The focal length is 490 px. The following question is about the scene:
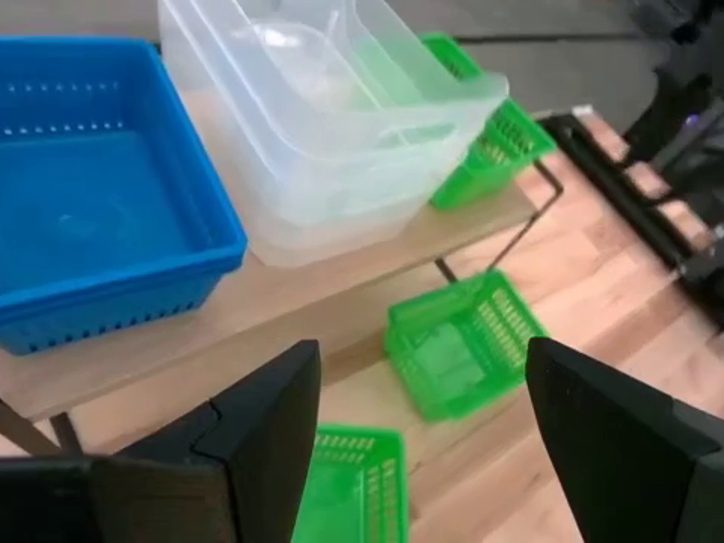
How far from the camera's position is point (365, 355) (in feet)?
1.529

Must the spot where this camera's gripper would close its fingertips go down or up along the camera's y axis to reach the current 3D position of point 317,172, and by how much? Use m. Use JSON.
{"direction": "up", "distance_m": 0.067}

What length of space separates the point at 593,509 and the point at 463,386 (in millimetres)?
413

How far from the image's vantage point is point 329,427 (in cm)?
35.9

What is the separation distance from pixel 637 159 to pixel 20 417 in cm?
40.4

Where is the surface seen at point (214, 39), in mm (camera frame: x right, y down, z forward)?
(-79, -124, 265)

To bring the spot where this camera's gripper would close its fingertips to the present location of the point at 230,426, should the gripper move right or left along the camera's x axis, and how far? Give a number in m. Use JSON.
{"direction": "left", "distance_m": 0.032}

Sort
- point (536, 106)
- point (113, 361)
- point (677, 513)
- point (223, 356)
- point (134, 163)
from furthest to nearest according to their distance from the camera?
1. point (536, 106)
2. point (223, 356)
3. point (134, 163)
4. point (113, 361)
5. point (677, 513)

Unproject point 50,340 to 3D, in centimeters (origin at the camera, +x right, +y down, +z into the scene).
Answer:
(-14.0, 3.1, 22.2)

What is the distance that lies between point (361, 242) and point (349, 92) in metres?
0.119

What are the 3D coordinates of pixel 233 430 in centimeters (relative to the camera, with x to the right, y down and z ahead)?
(-1.7, 2.1, 6.6)

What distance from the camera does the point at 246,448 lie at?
64 millimetres

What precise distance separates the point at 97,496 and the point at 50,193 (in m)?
0.283

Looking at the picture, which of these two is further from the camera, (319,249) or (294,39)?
(294,39)

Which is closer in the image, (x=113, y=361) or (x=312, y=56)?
(x=113, y=361)

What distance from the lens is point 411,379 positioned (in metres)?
0.449

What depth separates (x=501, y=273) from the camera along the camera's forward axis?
0.499 metres

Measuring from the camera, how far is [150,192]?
11.48 inches

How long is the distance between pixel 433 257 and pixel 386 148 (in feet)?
0.460

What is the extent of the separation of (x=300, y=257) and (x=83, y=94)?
6.00 inches

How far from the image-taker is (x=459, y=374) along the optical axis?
0.486m

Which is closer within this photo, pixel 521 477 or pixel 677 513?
pixel 677 513

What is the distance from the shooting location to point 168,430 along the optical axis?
66 millimetres

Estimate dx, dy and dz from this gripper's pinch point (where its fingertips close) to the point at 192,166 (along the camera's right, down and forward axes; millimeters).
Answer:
(-101, -74, 145)

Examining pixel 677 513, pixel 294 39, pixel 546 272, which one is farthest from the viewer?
pixel 546 272

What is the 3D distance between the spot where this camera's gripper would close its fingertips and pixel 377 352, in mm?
367

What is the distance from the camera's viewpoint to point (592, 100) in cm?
300.3
